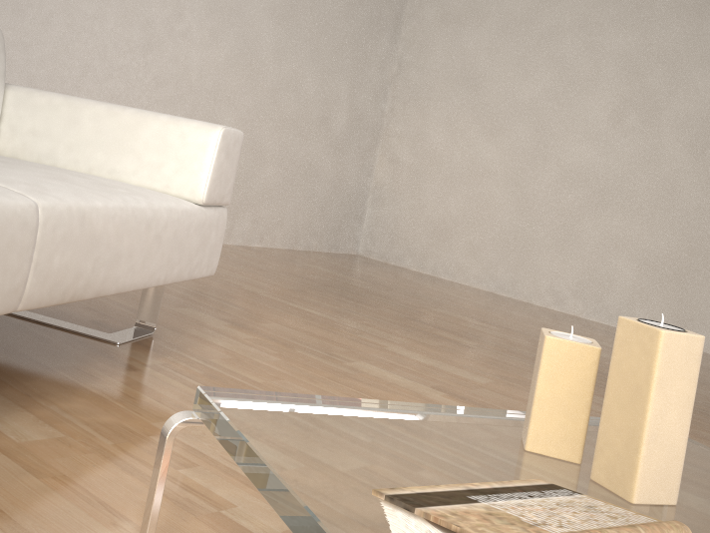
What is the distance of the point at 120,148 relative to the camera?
217cm

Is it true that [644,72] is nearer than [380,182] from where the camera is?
Yes

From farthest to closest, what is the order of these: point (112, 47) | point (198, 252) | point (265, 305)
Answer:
point (112, 47), point (265, 305), point (198, 252)

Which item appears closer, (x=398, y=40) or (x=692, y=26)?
(x=692, y=26)

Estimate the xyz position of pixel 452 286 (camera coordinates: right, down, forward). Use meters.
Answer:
(0.54, 0.11, 5.02)

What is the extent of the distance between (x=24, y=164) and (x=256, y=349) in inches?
33.3

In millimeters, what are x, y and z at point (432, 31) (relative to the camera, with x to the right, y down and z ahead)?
(500, -1493, 5453)

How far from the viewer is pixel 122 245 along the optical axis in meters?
1.76

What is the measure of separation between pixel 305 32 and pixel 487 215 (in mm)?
1509

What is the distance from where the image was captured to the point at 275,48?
474 cm

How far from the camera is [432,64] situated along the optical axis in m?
5.44

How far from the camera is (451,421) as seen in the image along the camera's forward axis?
1.15m

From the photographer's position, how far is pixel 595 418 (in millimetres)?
1336

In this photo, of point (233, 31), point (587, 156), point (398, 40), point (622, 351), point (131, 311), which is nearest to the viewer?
point (622, 351)

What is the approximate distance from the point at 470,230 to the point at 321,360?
291 cm

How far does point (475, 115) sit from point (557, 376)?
4.33 meters

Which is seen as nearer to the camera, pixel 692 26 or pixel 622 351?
pixel 622 351

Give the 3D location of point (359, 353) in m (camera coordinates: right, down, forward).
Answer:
(0.01, 0.25, 2.70)

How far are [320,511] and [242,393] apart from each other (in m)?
0.32

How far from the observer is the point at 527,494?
0.81m

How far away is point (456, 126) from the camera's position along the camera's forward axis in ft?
17.5

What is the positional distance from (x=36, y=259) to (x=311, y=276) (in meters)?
2.74

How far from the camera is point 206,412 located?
3.34 ft
